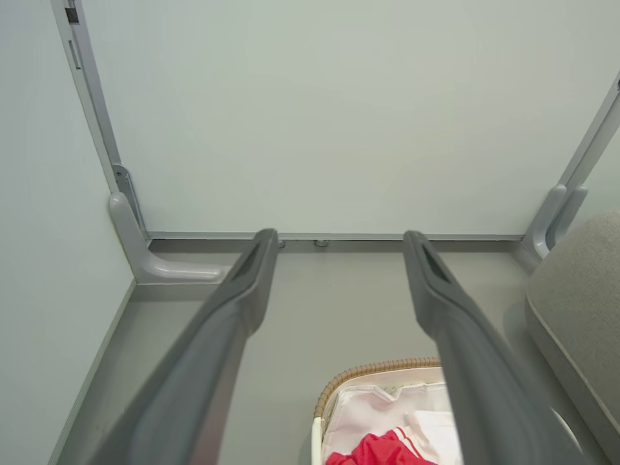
Is the spot at [130, 104] more remote from the camera than the spot at [188, 306]? Return a boolean.
Answer: false
Is the spot at [40, 266] more remote from the camera than the spot at [577, 22]? Return a boolean.
Answer: false
Is the spot at [289, 127] more remote from the camera than the spot at [209, 23]? Return a boolean.
Answer: true
the camera and the spot at [316, 272] more than 33 centimetres apart? Return a boolean.
Answer: true
Measure the spot at [130, 104] to the spot at [188, 306], straight line.
Answer: 39.6 centimetres
